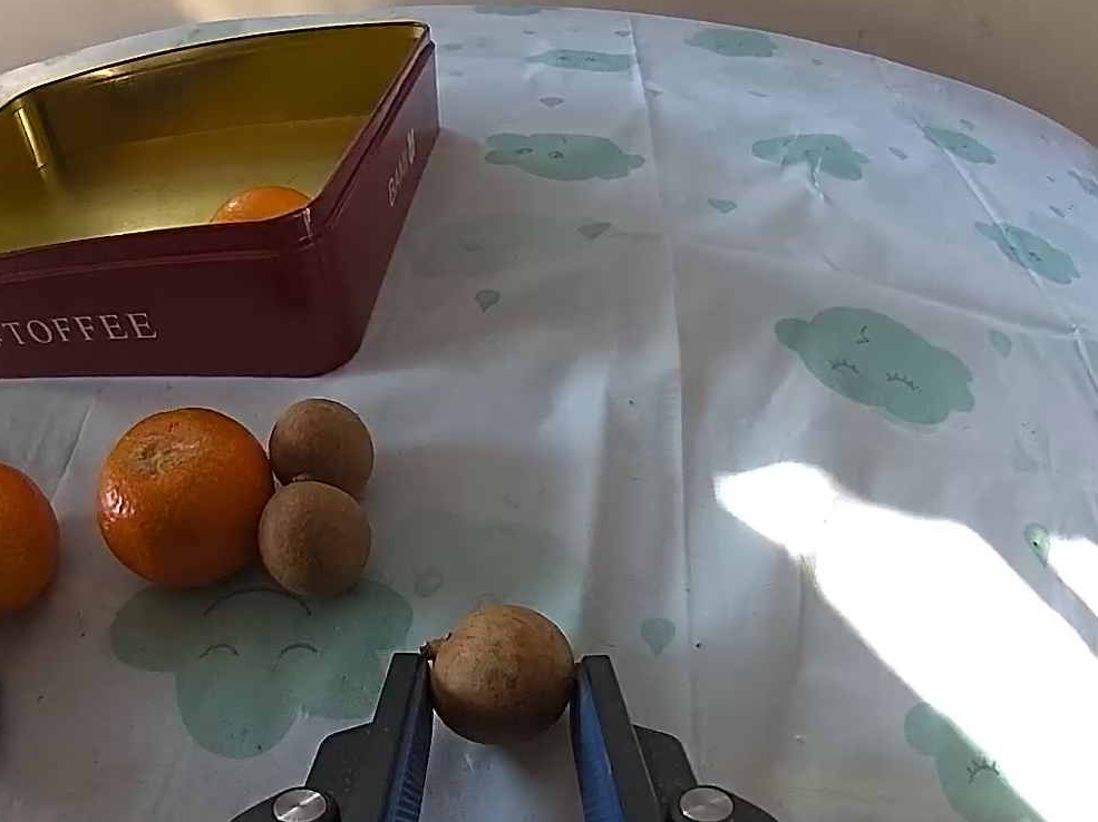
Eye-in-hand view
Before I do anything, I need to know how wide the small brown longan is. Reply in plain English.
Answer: The small brown longan measures 2.4 centimeters across.
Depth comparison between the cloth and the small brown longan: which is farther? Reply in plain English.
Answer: In terms of distance to the camera, between the cloth and the small brown longan the larger belongs to the cloth.
